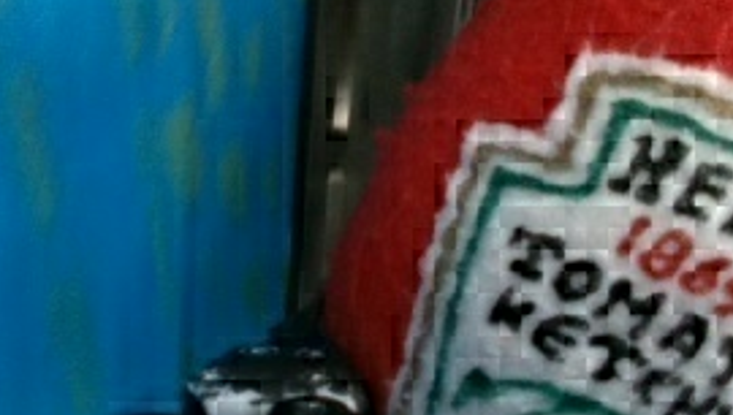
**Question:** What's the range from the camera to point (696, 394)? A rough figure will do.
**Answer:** 13 centimeters.

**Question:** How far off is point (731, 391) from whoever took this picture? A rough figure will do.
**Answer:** 13 centimeters.

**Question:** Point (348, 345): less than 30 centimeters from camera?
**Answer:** Yep.

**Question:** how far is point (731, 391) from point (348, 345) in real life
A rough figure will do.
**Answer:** 6 centimeters.

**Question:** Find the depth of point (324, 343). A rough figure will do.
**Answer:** 14 centimeters.

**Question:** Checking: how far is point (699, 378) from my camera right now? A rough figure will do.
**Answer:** 13 centimeters.

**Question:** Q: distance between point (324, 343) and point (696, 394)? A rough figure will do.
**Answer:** 6 centimeters.

